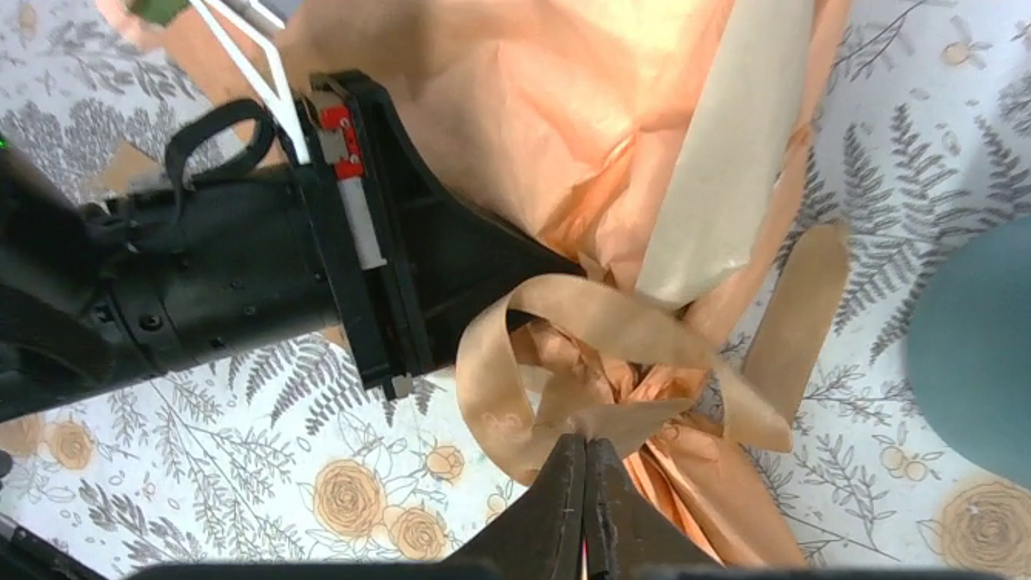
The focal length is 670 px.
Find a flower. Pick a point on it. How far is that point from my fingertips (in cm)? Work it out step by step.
Where the fingertips would meet: at (586, 452), depth ~ 14.9 cm
Flower: at (345, 492), depth ~ 33.1 cm
Ahead = object depth - fingertip depth = 33.1 - 14.9 = 18.2 cm
Right of the fingertips ~ -12.1 cm
Down from the fingertips ~ 4.3 cm
Total distance = sqrt(ahead**2 + right**2 + down**2) = sqrt(18.2**2 + (-12.1)**2 + 4.3**2) = 22.3 cm
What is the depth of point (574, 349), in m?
0.264
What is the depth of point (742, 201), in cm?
19.7
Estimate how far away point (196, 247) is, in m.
0.194
